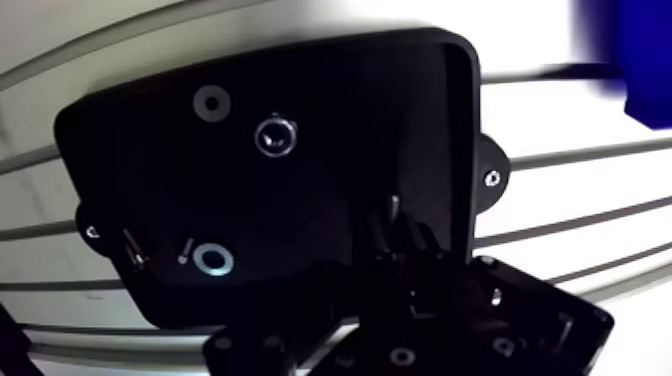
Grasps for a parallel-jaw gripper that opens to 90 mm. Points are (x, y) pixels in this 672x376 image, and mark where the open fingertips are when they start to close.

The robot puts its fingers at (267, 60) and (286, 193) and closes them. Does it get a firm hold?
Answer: Yes

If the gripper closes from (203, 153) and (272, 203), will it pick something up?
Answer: No

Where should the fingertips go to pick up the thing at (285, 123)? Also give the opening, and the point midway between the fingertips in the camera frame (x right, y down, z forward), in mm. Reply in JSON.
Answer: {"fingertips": [[233, 118], [320, 143]], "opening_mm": 40, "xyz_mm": [-20, -27, 168]}

